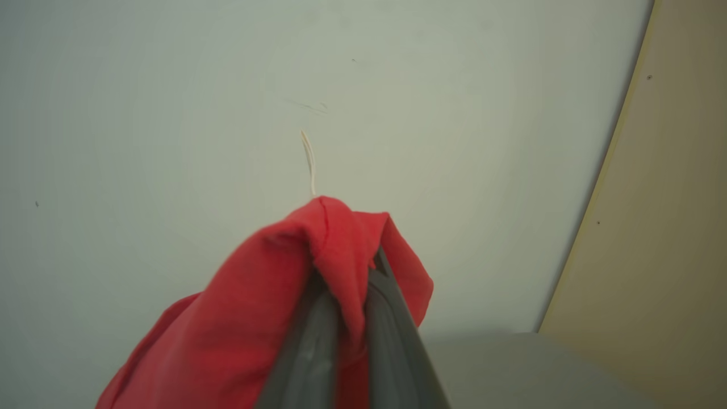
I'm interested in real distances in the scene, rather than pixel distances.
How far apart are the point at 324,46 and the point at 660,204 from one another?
2.616 feet

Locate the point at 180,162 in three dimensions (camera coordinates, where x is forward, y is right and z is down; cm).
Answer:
(45.6, -31.0, -10.9)

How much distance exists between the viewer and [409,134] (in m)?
0.569

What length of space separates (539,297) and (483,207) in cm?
43.1

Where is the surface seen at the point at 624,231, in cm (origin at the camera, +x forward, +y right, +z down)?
(66.0, 65.8, 1.2)

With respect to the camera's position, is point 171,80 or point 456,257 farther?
point 456,257

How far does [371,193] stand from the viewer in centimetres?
58.6

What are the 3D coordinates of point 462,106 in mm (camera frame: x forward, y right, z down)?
(584, 214, -259)

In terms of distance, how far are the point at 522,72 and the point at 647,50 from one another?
1.134 ft

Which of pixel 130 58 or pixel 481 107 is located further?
pixel 481 107

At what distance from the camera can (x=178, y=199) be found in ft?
1.550

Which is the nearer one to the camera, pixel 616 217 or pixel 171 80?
pixel 171 80

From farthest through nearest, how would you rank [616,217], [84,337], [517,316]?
[517,316] → [616,217] → [84,337]

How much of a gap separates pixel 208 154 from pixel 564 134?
2.740 ft

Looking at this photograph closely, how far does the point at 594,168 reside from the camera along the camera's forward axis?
0.748 meters

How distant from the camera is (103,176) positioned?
1.388 ft

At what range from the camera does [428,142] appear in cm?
58.8

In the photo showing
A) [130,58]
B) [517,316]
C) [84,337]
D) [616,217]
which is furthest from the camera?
[517,316]

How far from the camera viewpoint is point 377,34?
18.99 inches

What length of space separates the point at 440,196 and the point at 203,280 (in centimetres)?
53.4

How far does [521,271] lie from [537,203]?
0.208m

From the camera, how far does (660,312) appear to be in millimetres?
586

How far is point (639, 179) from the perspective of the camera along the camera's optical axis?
24.93 inches
